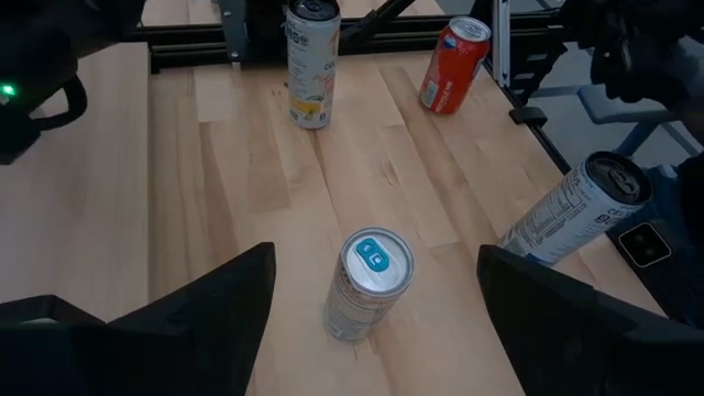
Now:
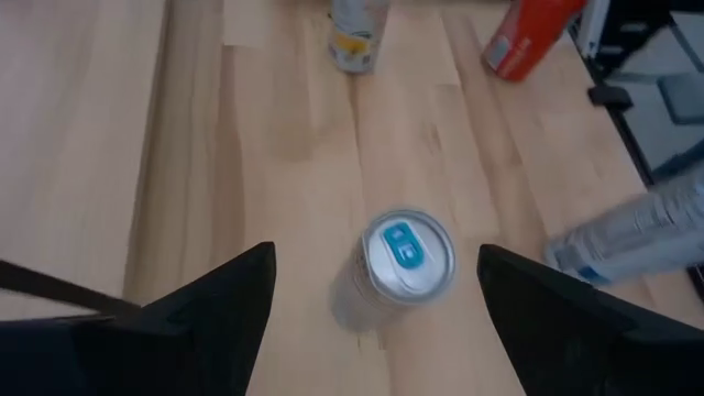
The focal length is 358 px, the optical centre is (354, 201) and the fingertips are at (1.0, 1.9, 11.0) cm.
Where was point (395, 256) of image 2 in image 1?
[367, 263]
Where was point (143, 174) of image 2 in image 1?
[151, 240]
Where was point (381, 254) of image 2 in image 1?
[356, 264]
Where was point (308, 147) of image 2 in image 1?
[286, 196]
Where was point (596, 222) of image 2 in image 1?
[526, 217]
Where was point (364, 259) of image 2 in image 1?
[345, 269]
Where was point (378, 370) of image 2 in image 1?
[376, 374]
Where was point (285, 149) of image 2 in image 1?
[266, 200]
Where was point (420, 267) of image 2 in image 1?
[388, 268]
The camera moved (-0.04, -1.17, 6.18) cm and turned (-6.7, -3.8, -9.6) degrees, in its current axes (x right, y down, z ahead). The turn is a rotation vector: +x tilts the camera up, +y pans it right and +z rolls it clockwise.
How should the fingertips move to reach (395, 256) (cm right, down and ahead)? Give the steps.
Match in image 1: (367, 263)
Lens distortion: small
Without the rotation = (367, 263) rotated by (6.7, 3.8, 9.6) degrees = (383, 224)
Disparity in y = 224 − 256 = -32 px
Pixels from centre = 224 − 201 = 23 px
Depth = (focal length × move down − pixels from centre × move ahead) / disparity = (358 × (-1.17) − 23 × 6.18) / (-32) = (-418.86 − 142.14) / (-32) = -561 / (-32) = 17.5 cm
Right of the camera = (x − centre x) × depth / focal length = (395 − 354) × 17.5 / 358 = 2.0 cm
Down from the camera = (y − centre y) × depth / focal length = (256 − 201) × 17.5 / 358 = 2.7 cm
From the fingertips = (right, down, depth) − fingertips = (2.0, 2.7, 17.5) − (1.0, 1.9, 11.0) = (1.0, 0.8, 6.5) cm
Between the fingers? no
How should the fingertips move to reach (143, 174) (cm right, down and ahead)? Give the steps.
Match in image 1: (151, 240)
Lens distortion: small
Without the rotation = (151, 240) rotated by (6.7, 3.8, 9.6) degrees = (181, 166)
Disparity in x = 181 − 143 = 38 px
Pixels from centre = 181 − 354 = -173 px
Depth = (focal length × move right − pixels from centre × move ahead) / disparity = (358 × (-0.04) − (-173) × 6.18) / 38 = (-14.32 − (-1069.14)) / 38 = 1054.82 / 38 = 27.8 cm
Right of the camera ≈ -16.5 cm
Down from the camera ≈ -2.1 cm
From the fingertips = (right, down, depth) − fingertips = (-16.5, -2.1, 27.8) − (1.0, 1.9, 11.0) = (-17.5, -4.0, 16.8) cm
Between the fingers? no
